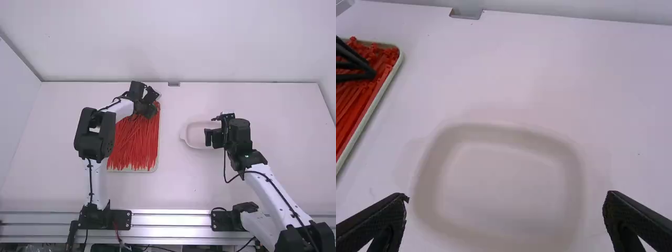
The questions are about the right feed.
Tell me the distance from the viewpoint to the empty dish at [504, 179].
Answer:
Approximately 260 mm
What's the camera's distance to point [499, 198]?
Answer:
Approximately 250 mm
Which lies at the greater depth: point [603, 180] or point [419, 70]?
Answer:
Point [419, 70]
Point [499, 198] is how far from the empty dish at [504, 179]?
Answer:
Approximately 24 mm
Guess how far point [479, 239] is from the lens.
Answer:
Approximately 226 mm
So how far away from us is point [660, 66] in this picture?
Answer:
Approximately 330 mm
Point [418, 39]: less than 800 mm from camera? True or false?
Answer:
True
From the camera's point of view, is point [472, 12] more than 1000 mm away? True or false?
Answer:
False
